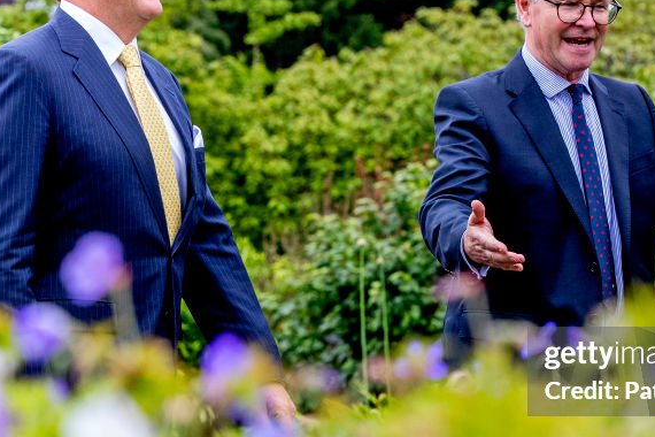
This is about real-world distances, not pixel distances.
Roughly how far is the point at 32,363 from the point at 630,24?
10261mm

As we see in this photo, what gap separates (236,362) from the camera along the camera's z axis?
141 centimetres

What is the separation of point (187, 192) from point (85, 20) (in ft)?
1.58

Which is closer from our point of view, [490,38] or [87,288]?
[87,288]

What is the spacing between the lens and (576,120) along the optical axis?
3.28 metres

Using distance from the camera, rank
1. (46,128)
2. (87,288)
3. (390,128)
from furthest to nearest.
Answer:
(390,128) > (46,128) > (87,288)

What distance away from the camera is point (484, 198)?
3.21m

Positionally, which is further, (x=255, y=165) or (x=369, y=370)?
(x=255, y=165)

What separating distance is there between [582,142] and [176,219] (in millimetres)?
1107

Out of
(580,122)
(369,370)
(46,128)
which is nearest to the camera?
(46,128)

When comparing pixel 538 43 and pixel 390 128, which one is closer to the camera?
pixel 538 43

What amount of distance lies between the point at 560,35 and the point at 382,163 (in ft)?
23.8

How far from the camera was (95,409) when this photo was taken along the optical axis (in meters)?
1.16

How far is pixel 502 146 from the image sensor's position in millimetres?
3214

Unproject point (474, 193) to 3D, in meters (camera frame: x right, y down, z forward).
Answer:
(0.38, -0.06, 3.14)

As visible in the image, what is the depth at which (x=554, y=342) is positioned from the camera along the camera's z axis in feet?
8.40

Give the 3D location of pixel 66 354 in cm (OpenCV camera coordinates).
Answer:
(-36, 19, 169)

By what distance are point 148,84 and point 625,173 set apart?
1289mm

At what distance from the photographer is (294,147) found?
1210 cm

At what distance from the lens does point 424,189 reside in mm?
7196

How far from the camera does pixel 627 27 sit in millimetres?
11773

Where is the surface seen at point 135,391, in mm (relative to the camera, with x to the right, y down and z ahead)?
(-215, 194, 1375)

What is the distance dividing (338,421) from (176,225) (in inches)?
57.5
